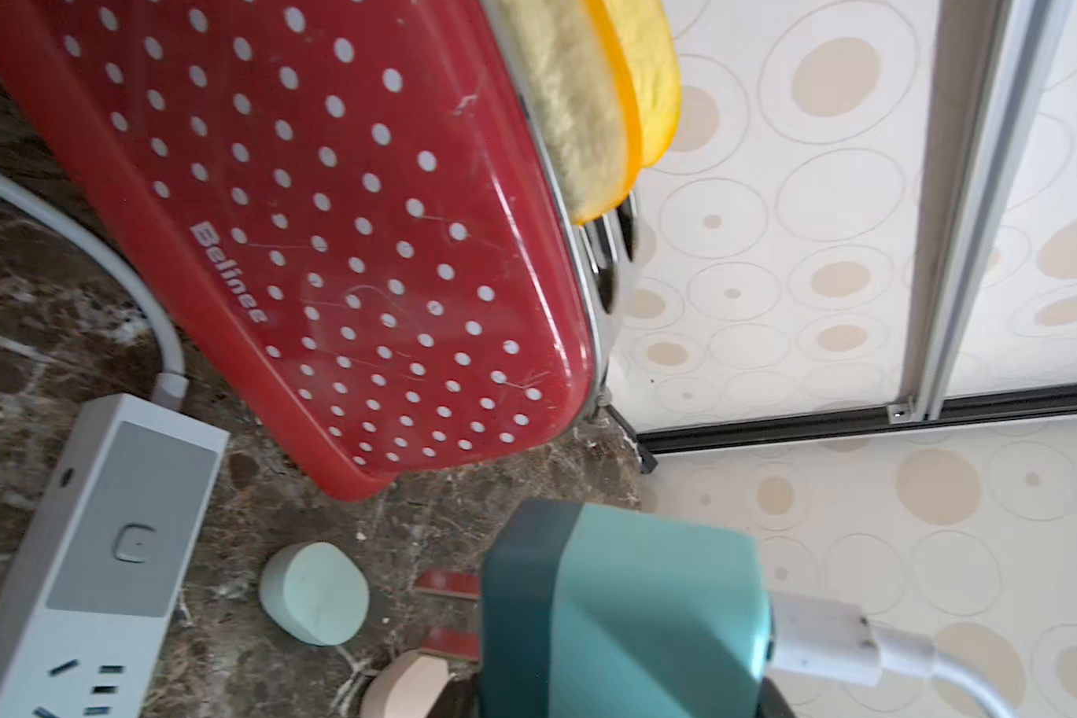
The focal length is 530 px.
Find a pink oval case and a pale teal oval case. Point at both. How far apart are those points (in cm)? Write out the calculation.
Pink oval case: pixel (403, 708), depth ≈ 32.5 cm
Pale teal oval case: pixel (314, 592), depth ≈ 27.9 cm
Difference in the image plane ≈ 8.7 cm
Depth difference = 32.5 - 27.9 = 4.6 cm
Distance = √(difference in the image plane² + depth difference²) = √(8.7² + 4.6²) = 9.8 cm
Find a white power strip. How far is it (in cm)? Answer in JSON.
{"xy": [58, 629], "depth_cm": 18.1}
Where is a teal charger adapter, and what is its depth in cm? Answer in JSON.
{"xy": [625, 655], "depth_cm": 7.8}
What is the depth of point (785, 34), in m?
0.360
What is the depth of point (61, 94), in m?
0.198
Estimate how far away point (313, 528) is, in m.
0.311
